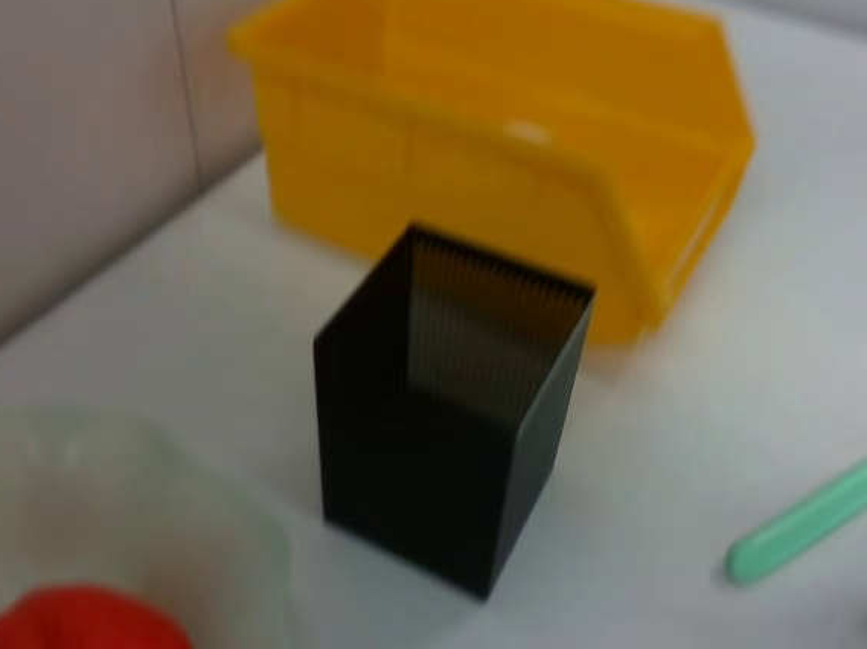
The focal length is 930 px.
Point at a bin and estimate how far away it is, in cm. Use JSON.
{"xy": [549, 119], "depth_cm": 49.3}
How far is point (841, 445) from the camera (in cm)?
39.8
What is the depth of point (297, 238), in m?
0.490
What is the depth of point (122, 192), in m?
0.479
